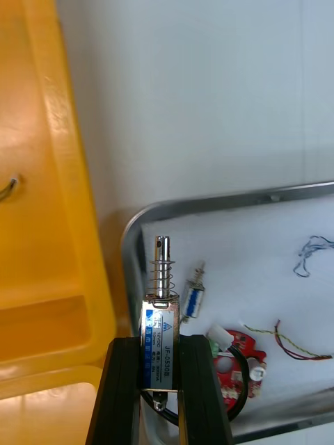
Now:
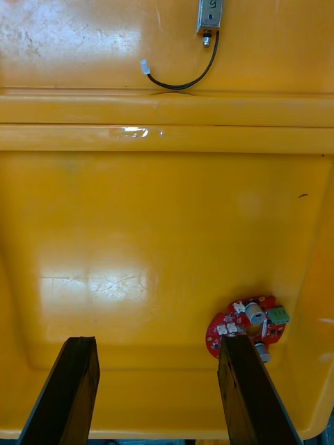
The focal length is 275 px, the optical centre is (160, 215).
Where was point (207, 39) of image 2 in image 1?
out of view
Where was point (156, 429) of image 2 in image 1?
out of view
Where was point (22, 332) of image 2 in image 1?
out of view
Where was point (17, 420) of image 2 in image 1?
out of view
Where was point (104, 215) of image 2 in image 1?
out of view
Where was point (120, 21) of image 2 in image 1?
out of view
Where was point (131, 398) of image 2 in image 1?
out of view
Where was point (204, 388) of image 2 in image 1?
out of view
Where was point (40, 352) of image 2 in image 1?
out of view
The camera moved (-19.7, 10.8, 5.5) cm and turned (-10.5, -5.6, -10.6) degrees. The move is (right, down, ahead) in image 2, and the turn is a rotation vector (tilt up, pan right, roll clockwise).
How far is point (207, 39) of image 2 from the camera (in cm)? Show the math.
In image 1: out of view, so can't triangulate
Estimated depth: about 18.8 cm
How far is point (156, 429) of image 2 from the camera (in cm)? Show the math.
In image 1: out of view, so can't triangulate
Estimated depth: about 27.8 cm
